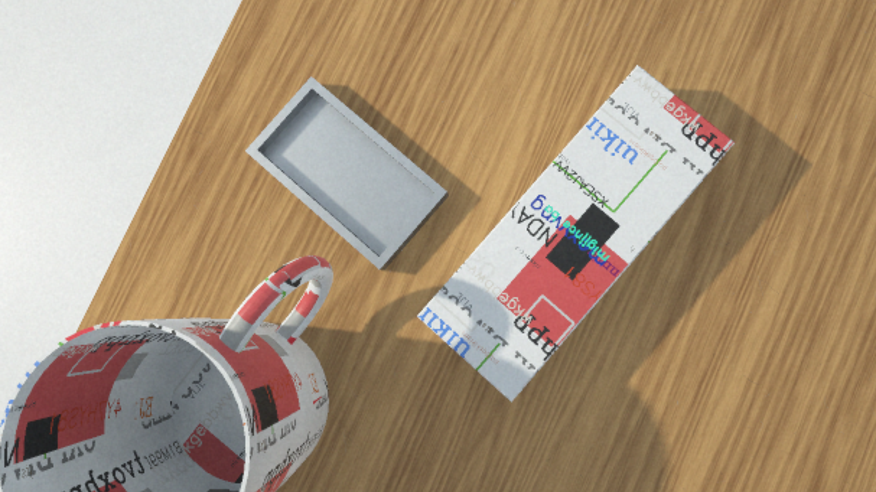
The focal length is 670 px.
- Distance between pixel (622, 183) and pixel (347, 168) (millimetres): 137
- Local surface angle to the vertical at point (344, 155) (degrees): 90
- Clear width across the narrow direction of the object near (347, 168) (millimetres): 42
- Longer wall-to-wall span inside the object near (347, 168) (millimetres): 83
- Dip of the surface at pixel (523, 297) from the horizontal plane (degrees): 0
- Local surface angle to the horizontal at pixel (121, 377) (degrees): 88
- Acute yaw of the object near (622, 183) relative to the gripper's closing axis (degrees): 49
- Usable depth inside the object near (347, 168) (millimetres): 8
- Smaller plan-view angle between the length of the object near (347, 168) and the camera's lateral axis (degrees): 41
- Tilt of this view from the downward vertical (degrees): 7
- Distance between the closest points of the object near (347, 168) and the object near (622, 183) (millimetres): 30
